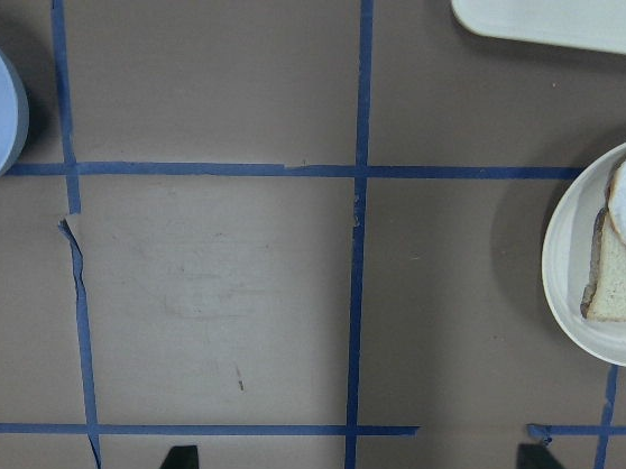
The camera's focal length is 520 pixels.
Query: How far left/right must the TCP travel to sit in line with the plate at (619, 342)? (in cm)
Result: right: 26
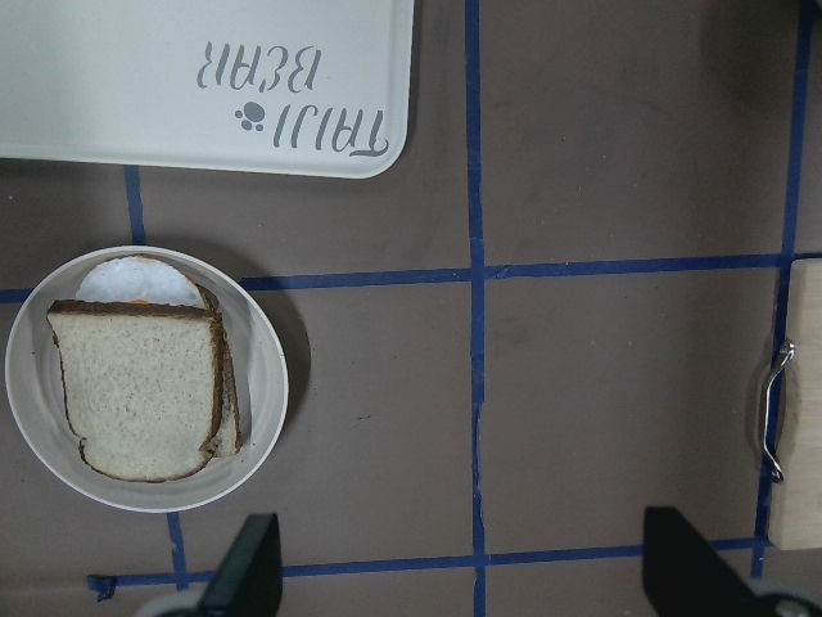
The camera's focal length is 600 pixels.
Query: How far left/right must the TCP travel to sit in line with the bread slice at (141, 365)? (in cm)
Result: left: 20
